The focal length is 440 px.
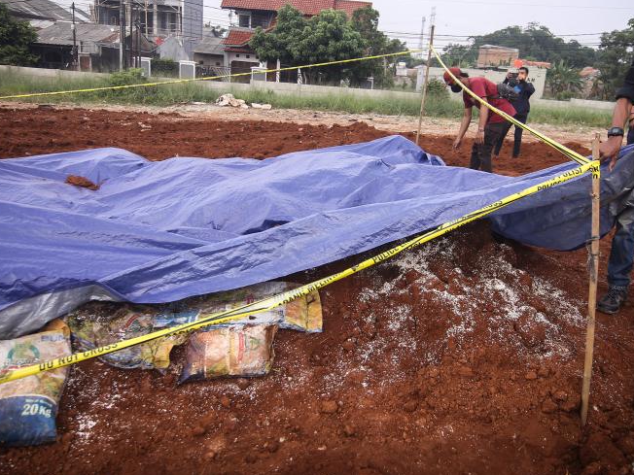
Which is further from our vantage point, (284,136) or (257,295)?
(284,136)

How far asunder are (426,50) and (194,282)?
4.20 metres

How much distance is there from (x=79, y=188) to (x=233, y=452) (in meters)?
2.65

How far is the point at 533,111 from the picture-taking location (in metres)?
15.4

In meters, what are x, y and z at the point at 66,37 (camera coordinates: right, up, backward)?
(-14.97, 11.98, -26.04)

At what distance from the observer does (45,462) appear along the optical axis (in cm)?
164

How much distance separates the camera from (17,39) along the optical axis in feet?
73.0

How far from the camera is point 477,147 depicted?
4.79 metres

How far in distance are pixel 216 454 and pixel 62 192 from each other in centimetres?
250

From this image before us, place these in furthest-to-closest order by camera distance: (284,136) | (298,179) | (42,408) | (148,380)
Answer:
(284,136)
(298,179)
(148,380)
(42,408)

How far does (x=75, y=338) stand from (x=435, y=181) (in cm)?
231

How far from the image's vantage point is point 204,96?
1453cm

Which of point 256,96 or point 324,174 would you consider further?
point 256,96

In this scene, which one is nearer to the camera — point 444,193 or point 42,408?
point 42,408

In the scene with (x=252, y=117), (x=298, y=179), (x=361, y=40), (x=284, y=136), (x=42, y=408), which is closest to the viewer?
(x=42, y=408)

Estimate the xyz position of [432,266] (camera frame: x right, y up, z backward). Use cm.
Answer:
(70, -17, -269)

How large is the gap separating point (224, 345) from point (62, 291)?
2.64 feet

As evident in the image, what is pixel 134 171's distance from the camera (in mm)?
4024

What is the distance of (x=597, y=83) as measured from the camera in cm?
2595

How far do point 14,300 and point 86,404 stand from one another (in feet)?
2.03

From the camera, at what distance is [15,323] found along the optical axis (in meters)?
2.00

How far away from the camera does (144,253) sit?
2360 mm

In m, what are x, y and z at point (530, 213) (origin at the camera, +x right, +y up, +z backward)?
(1.34, 0.15, -2.80)
